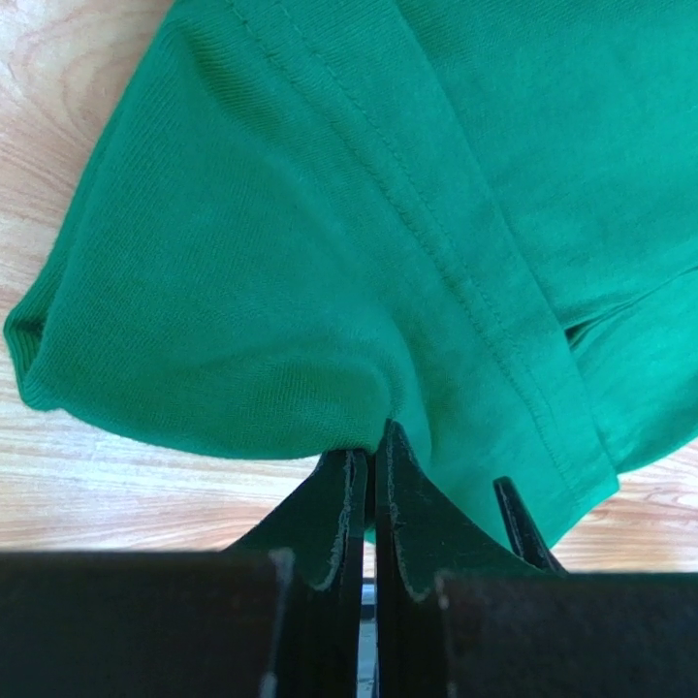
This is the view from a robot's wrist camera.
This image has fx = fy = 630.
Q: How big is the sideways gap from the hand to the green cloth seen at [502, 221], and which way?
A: right by 3.2 centimeters
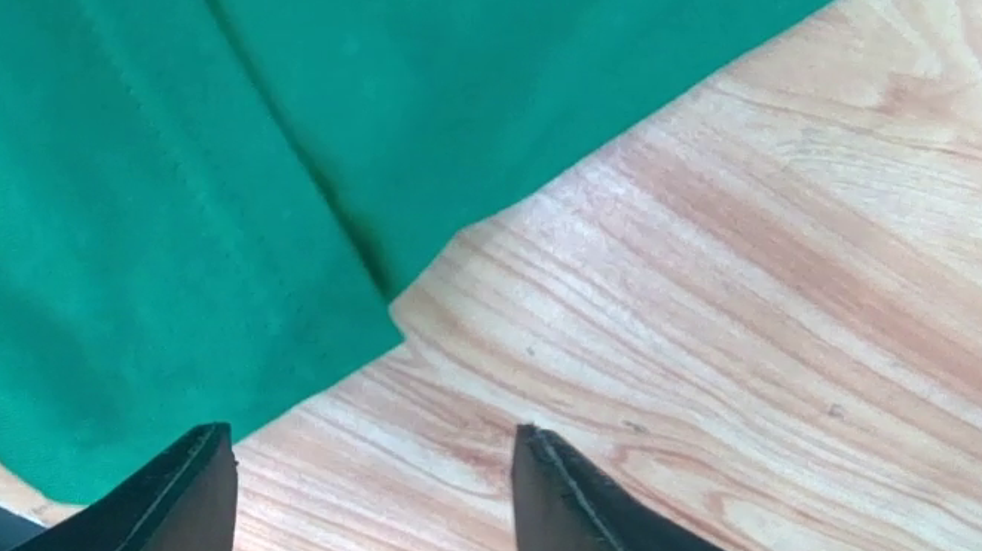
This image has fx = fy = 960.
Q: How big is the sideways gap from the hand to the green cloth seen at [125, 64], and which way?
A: left by 4.4 centimeters
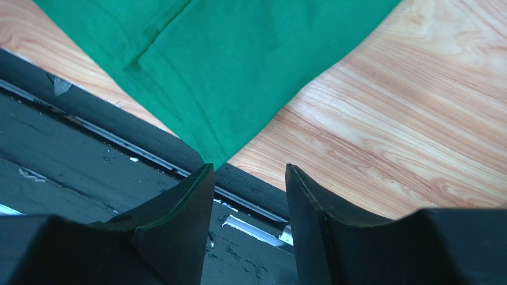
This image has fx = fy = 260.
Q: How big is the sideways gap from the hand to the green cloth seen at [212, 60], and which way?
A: left by 3.0 centimeters
